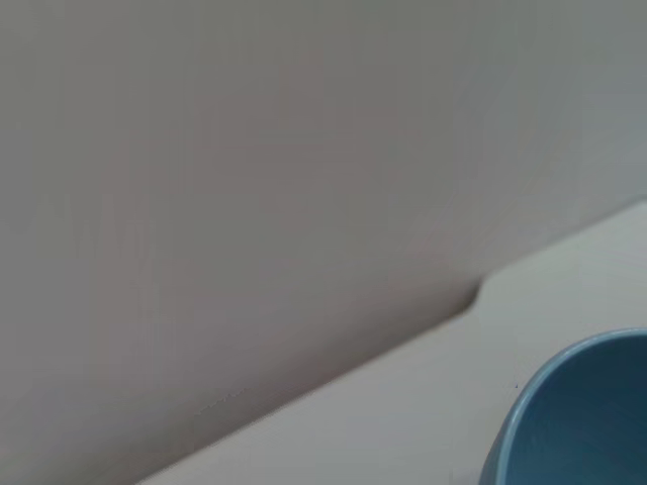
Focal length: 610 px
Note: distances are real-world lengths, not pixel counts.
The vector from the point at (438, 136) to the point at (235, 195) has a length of 14.4 centimetres.
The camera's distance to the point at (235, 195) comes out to 31.6 centimetres.
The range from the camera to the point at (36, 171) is 25.6 centimetres.
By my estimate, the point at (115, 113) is 26.5 centimetres from the camera.
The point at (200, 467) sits 33.6 centimetres from the camera.
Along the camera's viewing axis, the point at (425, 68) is 35.6 centimetres out.
